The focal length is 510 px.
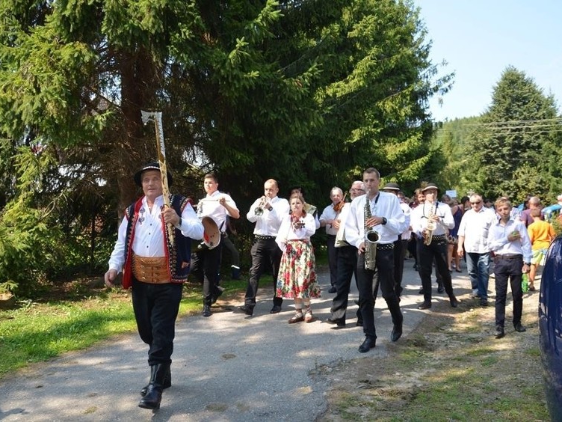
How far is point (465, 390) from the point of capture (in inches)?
188

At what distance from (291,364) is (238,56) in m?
4.82

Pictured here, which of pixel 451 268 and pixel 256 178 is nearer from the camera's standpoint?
pixel 256 178

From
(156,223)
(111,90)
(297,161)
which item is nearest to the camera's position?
(156,223)

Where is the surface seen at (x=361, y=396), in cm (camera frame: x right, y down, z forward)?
(73, 167, 457)

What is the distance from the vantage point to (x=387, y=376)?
5120mm

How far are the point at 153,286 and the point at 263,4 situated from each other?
6535mm

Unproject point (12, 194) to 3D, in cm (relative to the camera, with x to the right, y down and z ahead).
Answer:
(-495, -30, 947)

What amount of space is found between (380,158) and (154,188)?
609 inches

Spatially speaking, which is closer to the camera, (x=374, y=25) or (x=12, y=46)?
(x=12, y=46)

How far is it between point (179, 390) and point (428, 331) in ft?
12.7

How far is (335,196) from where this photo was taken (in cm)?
870

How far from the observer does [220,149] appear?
979cm

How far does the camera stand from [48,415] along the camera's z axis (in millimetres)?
4246

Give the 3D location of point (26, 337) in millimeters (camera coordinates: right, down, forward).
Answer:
(-3272, 1620, 6603)

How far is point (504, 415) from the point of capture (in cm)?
420

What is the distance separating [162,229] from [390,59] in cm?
1367

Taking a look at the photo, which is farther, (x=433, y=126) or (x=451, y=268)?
(x=433, y=126)

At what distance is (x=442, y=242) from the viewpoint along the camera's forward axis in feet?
28.0

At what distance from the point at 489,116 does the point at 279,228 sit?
45016 mm

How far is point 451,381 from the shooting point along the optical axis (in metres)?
5.05

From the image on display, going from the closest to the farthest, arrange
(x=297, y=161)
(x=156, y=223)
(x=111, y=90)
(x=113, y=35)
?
(x=156, y=223) < (x=113, y=35) < (x=111, y=90) < (x=297, y=161)

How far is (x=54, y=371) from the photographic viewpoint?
5.38m
